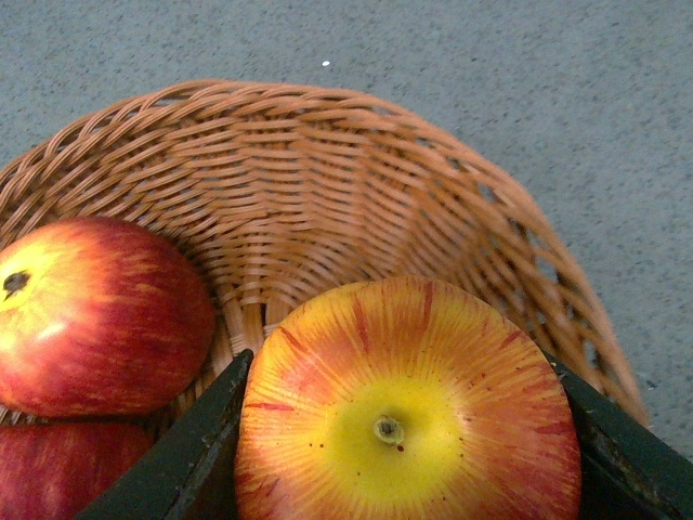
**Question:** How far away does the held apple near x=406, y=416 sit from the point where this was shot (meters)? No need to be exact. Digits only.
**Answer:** 0.07

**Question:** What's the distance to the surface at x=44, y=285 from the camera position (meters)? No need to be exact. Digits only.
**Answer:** 0.12

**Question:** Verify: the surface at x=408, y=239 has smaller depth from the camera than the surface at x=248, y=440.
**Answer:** no

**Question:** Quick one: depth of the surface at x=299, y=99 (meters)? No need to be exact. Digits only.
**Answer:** 0.16

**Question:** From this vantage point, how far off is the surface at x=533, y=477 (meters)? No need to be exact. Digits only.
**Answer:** 0.07

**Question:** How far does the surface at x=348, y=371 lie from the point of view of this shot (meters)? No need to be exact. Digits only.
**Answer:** 0.07

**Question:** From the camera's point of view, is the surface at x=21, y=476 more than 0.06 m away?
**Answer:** yes

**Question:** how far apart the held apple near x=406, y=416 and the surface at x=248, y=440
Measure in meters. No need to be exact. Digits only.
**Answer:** 0.03

